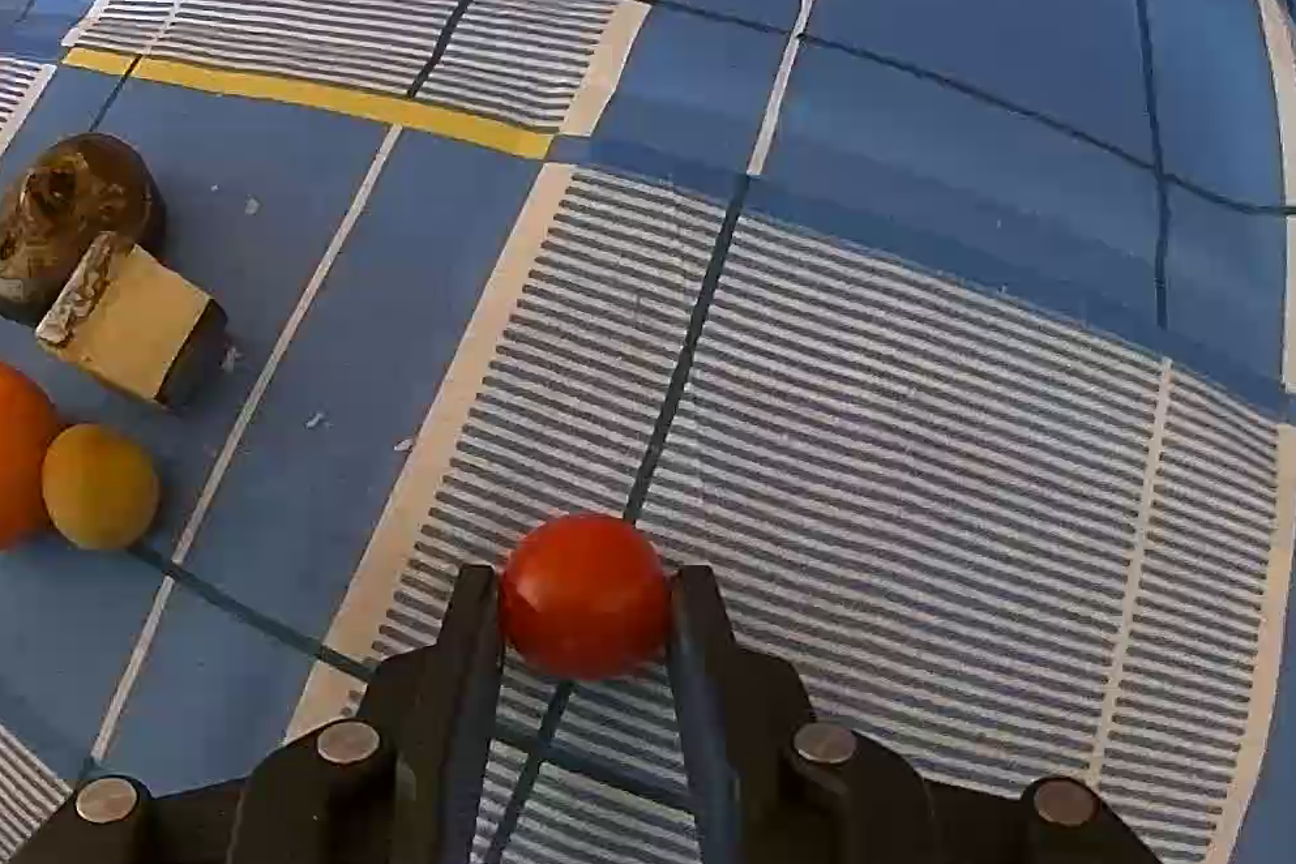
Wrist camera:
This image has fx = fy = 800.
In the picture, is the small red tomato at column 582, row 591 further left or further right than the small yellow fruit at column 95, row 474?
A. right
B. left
A. right
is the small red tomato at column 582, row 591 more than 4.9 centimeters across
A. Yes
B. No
B. No
